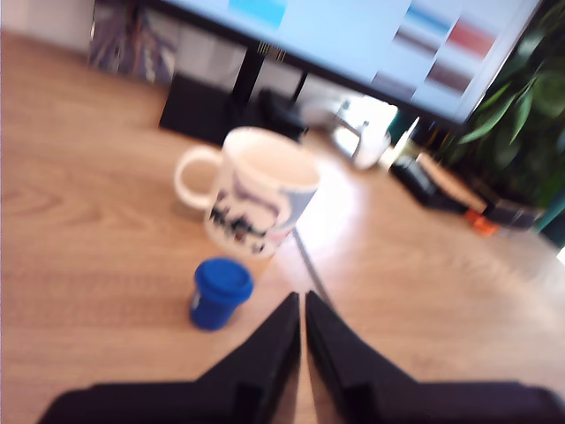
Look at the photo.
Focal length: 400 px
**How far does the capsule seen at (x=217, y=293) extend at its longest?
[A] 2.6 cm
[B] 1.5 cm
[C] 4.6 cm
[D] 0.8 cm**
[C]

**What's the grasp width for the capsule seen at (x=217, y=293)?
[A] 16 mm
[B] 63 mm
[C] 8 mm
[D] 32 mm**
[D]

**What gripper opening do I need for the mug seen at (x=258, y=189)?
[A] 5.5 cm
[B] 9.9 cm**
[B]

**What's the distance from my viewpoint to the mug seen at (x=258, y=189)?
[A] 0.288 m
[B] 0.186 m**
[A]

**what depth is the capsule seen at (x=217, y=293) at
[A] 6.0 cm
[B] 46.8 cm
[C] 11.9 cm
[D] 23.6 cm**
[D]

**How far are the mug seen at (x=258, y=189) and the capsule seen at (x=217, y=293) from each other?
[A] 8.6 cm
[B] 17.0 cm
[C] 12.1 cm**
[A]

